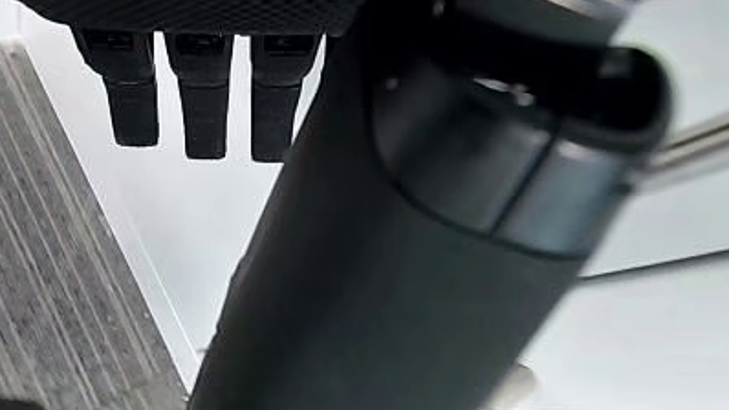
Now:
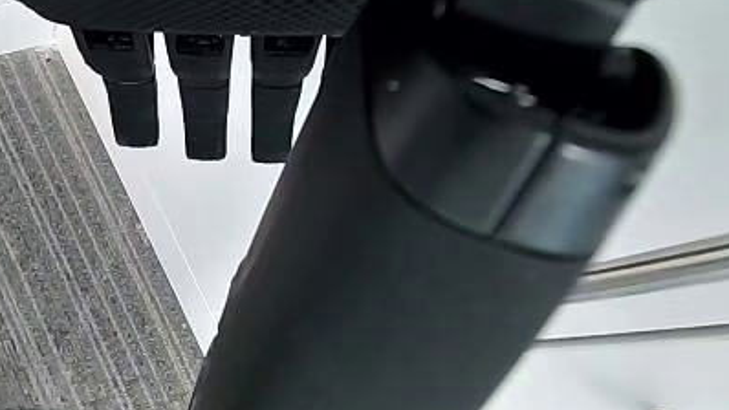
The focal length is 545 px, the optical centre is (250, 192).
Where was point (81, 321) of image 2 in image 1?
[44, 310]
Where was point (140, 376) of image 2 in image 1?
[101, 364]
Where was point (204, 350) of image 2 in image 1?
[169, 341]
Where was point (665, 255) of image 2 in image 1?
hidden
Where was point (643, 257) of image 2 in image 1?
hidden
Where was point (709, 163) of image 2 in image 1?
hidden
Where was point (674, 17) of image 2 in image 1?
hidden
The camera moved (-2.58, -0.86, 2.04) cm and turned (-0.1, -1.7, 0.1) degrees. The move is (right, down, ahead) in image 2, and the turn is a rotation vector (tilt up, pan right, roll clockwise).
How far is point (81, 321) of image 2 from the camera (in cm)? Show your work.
In image 1: (44, 310)
Lens distortion: small
Without the rotation = (44, 310) rotated by (0.1, 1.7, -0.1) degrees = (63, 308)
Parallax in x = 63 - 81 = -18 px
Pixels from centre = 63 - 250 = -187 px
Depth = (focal length * move right - pixels from centre * move ahead) / parallax = (545 * (-2.58) - (-187) * 2.04) / (-18) = (-1406.1 - (-381.48)) / (-18) = -1024.62 / (-18) = 56.9 cm
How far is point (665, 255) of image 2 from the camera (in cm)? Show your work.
In image 1: hidden, so can't triangulate
Estimated depth: about 15.5 cm
